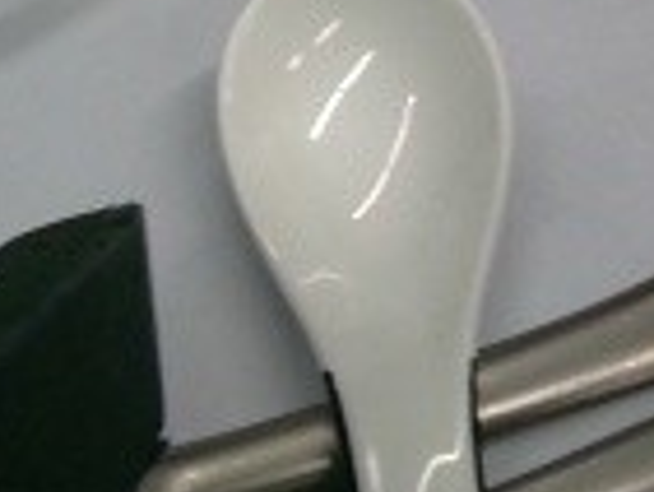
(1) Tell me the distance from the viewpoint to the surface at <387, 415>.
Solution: 0.122m
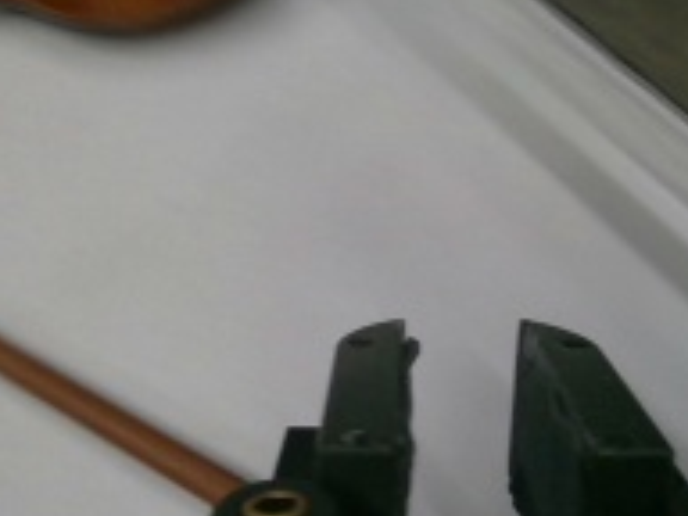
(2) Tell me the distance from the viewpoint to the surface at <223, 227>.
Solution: 0.163m
